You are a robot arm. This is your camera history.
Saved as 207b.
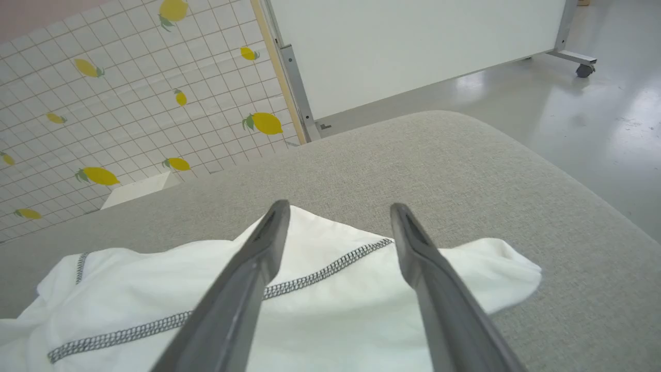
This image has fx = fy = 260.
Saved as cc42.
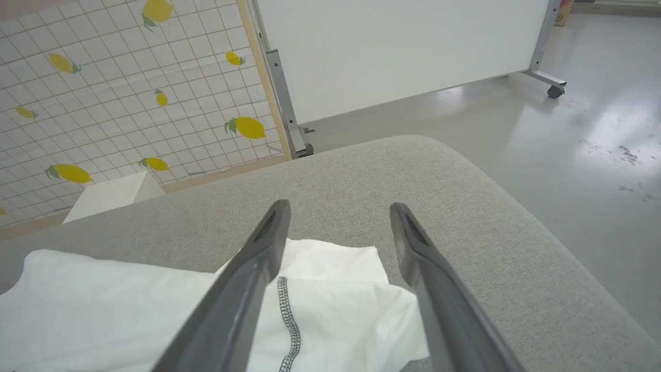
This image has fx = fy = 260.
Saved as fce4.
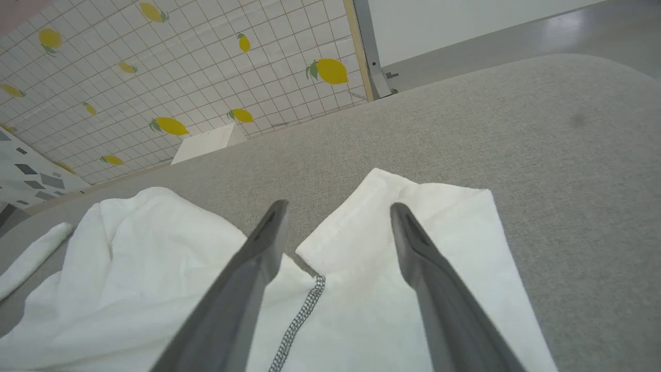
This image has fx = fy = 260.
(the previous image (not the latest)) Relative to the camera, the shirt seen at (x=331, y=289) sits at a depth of 209 millimeters.
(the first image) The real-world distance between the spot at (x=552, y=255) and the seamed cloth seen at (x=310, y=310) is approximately 198 millimeters.
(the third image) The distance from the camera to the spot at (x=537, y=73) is 275 millimeters.
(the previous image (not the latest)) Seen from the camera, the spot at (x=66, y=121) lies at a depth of 685 millimeters.
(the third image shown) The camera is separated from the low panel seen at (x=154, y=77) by 744 millimeters.
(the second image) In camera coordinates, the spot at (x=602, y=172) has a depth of 740 millimeters.
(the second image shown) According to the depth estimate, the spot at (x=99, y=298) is 236 millimeters from the camera.
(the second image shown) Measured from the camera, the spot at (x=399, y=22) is 893 millimeters away.
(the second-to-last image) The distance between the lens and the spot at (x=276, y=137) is 873 millimeters.
